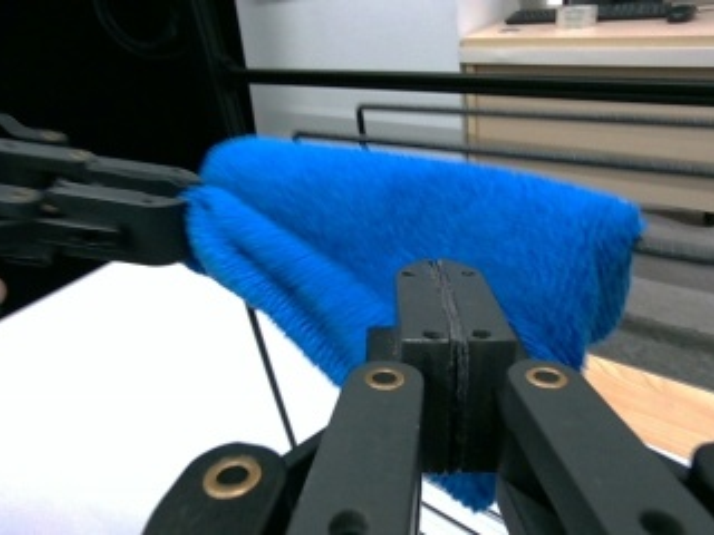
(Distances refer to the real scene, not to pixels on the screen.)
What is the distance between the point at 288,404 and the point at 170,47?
1.469 metres

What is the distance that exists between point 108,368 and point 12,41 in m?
1.147

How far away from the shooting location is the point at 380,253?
0.153m

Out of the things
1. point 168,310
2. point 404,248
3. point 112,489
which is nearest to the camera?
point 404,248

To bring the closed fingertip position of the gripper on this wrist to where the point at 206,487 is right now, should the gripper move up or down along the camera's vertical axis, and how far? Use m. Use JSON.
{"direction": "down", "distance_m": 0.018}

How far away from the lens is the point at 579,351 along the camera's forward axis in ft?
0.422

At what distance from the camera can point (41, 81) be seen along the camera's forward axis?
4.338ft

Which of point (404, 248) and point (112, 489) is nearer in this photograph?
point (404, 248)

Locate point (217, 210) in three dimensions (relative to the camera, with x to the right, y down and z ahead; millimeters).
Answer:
(-48, -20, 172)

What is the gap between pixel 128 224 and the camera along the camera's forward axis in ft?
0.549

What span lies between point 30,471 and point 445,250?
0.448 metres

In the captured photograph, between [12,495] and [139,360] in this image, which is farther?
[139,360]

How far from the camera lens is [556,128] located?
1296 millimetres

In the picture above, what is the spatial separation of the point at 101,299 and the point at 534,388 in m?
0.682

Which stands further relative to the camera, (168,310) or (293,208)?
(168,310)

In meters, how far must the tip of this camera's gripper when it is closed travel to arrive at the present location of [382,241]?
0.045

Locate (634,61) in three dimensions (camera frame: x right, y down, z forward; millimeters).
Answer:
(633, -471, 1054)

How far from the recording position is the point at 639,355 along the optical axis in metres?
1.211

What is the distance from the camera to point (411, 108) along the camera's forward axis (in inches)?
56.53

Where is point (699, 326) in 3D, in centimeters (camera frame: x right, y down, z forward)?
(94.0, 16.2, 125.8)

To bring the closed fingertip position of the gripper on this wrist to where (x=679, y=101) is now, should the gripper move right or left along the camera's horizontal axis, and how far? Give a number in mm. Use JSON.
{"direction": "right", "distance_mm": 547}

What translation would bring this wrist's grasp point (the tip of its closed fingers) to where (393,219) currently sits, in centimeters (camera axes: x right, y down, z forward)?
(-0.5, -2.2, 4.1)

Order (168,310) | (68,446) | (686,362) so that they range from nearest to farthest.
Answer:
(68,446) → (168,310) → (686,362)

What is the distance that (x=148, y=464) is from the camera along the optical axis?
412mm

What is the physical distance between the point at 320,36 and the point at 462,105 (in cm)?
53.5

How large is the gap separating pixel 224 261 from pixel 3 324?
2.011 ft

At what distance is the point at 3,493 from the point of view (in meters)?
0.411
